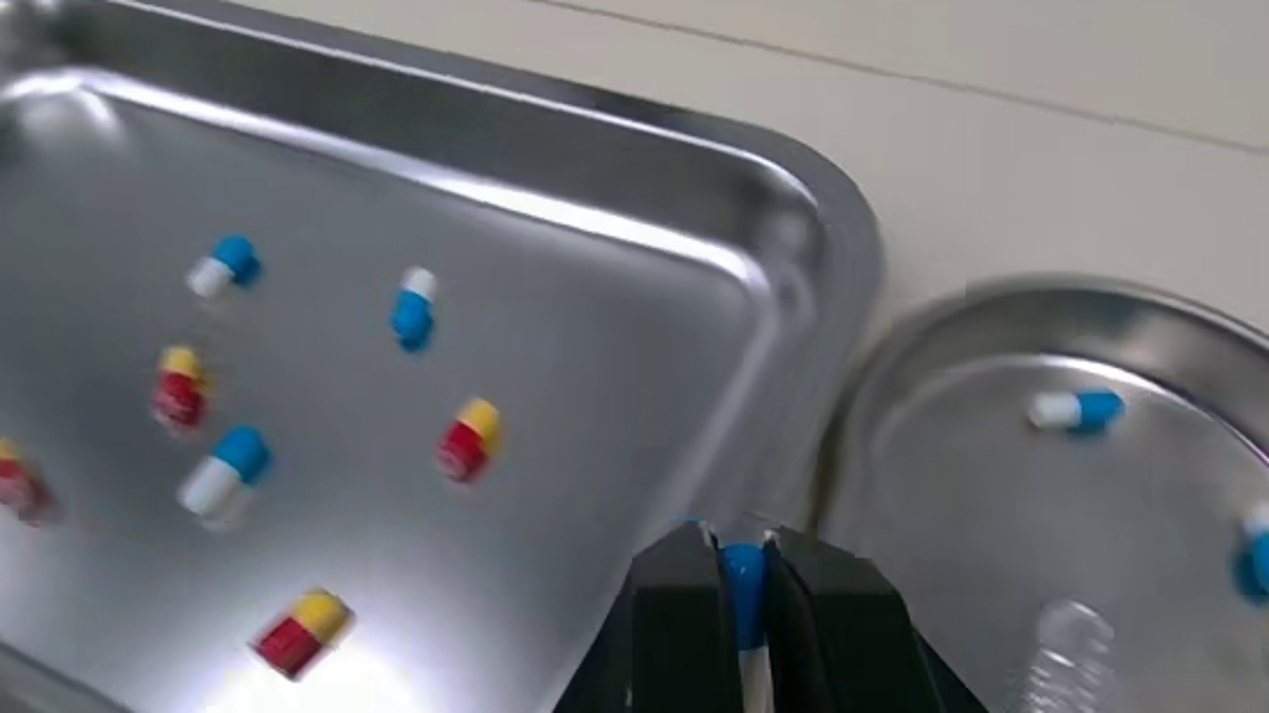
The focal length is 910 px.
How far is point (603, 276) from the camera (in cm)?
23.4
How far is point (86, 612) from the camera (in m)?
0.191
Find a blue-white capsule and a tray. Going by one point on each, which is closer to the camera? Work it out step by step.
Blue-white capsule: at (1082, 413), depth ≈ 19.8 cm
Tray: at (656, 274), depth ≈ 23.3 cm
Compare the depths: 19.8 < 23.3
Answer: blue-white capsule
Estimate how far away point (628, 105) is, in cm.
23.0
